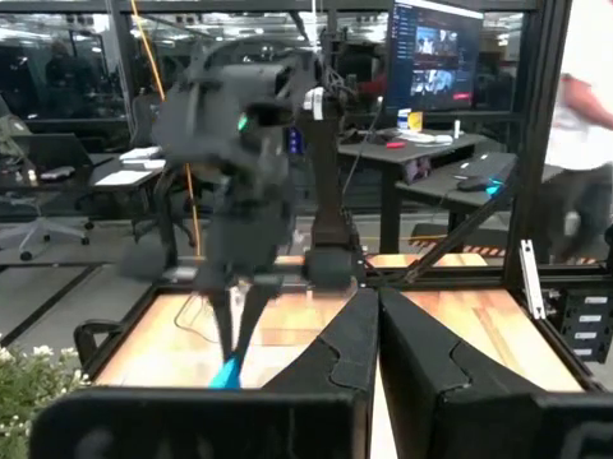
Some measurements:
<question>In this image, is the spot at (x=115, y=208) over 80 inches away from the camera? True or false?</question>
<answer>True</answer>
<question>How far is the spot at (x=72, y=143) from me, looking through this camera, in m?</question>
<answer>2.085 metres</answer>
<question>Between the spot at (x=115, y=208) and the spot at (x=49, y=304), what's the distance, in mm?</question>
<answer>1258 millimetres</answer>
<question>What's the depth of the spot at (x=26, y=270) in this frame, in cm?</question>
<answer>271.8 centimetres</answer>
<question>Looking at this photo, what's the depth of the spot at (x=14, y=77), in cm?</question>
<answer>331.6 centimetres</answer>
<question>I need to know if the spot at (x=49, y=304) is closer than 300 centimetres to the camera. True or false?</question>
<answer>True</answer>
